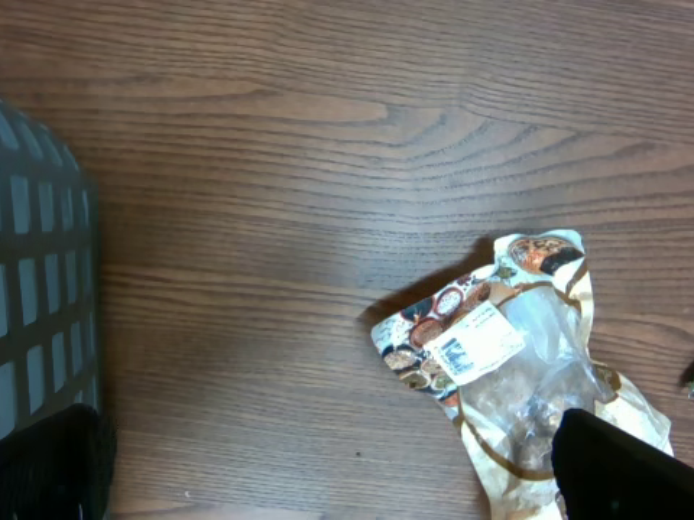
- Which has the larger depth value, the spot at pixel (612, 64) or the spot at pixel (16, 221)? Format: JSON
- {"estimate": "spot at pixel (612, 64)"}
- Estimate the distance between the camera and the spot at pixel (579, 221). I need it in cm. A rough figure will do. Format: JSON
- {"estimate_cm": 33}
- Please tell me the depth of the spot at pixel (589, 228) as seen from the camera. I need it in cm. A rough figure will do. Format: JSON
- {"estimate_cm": 33}
